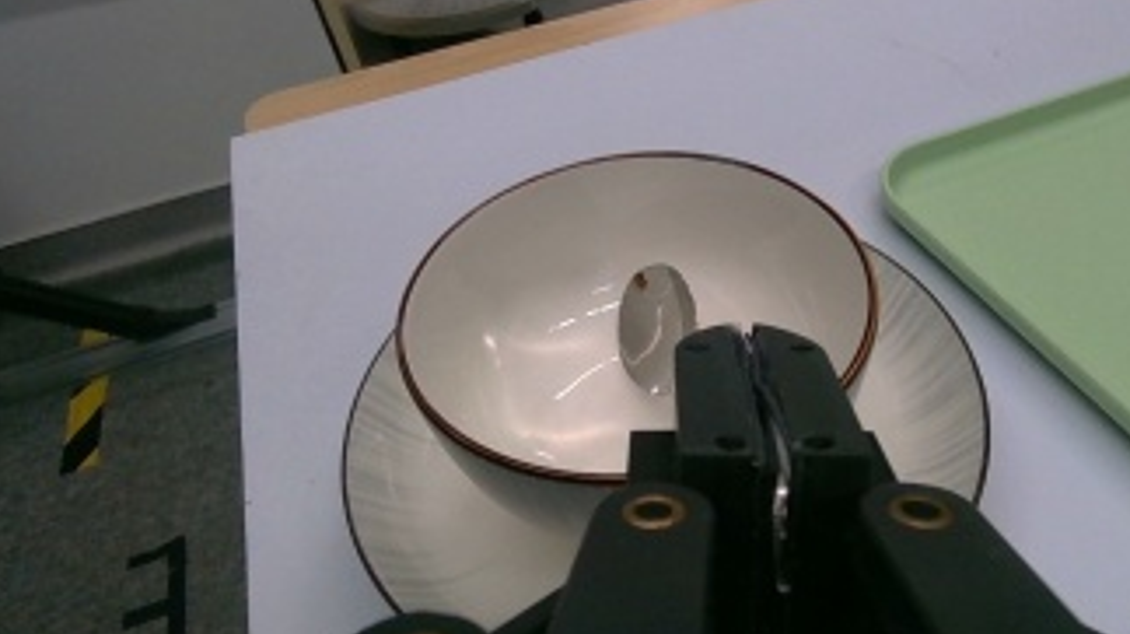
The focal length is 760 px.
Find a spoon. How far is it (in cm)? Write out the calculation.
Position in the image: (655, 306)
Opposite edges: (657, 264), (657, 394)
Apparent size = 394 - 264 = 130 px
Physical size ~ 3.6 cm
Distance from the camera = focal length * physical size / apparent size = 760 * 3.6 / 130 = 21.0 cm
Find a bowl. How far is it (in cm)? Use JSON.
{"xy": [533, 404], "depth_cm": 21.2}
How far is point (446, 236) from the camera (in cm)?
20.4
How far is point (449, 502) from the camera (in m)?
0.21
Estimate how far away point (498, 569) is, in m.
0.20
